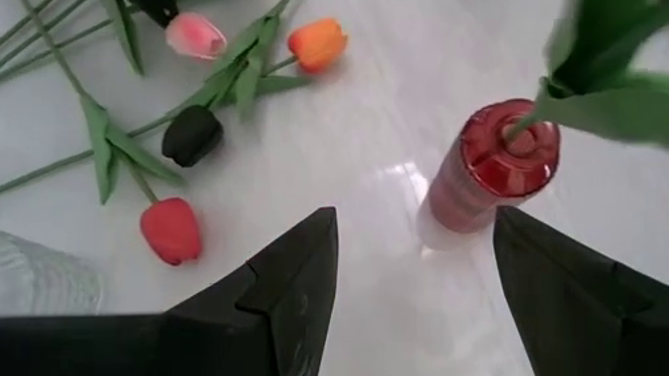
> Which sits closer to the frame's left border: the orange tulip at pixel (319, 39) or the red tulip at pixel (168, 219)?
the red tulip
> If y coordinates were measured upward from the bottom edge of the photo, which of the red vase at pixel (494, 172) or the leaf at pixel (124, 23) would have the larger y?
the leaf
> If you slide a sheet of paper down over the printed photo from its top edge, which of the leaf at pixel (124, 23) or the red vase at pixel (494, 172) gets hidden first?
the leaf
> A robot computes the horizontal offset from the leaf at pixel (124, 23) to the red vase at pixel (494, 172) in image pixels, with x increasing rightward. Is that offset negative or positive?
positive
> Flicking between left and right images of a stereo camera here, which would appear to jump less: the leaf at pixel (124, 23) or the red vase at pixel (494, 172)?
the leaf
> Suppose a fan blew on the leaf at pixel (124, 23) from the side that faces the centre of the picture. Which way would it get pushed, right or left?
left
